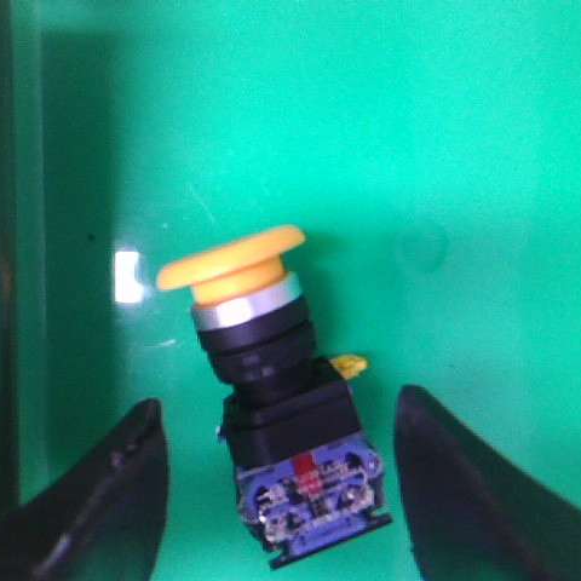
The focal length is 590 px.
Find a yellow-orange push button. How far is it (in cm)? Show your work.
Location: (224, 272)
Endpoints: (225, 245), (242, 295)
Apparent span = sqrt((242 - 225)^2 + (295 - 245)^2) = 53 px
Actual span: about 1.2 cm
Distance from the camera = focal length * actual span / apparent span = 590 * 1.2 / 53 = 13.4 cm
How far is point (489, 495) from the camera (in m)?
0.077
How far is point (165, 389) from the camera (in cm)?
16.8
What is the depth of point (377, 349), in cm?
17.5
